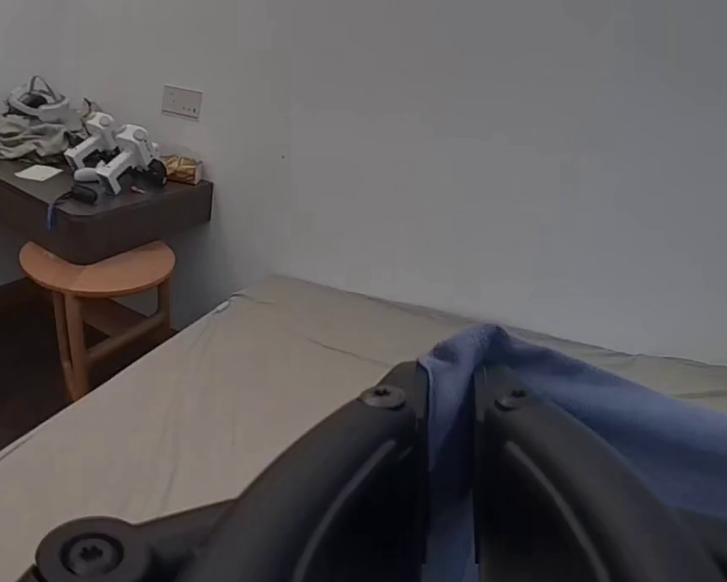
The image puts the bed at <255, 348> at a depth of 119.4 centimetres.
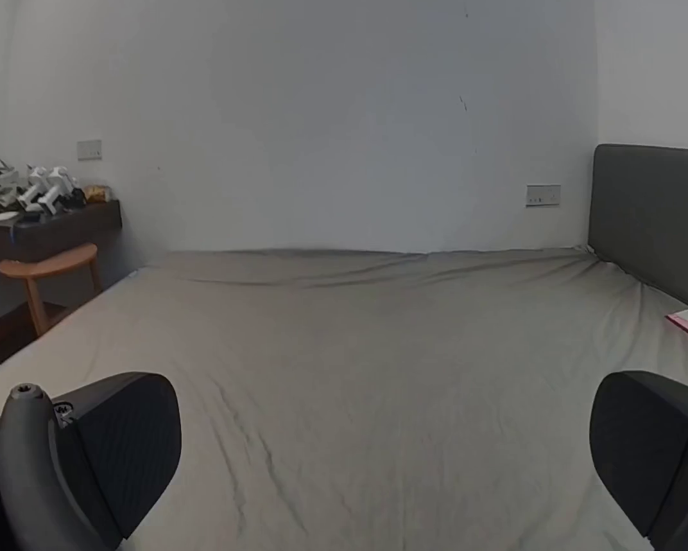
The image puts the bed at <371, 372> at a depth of 80.8 centimetres.
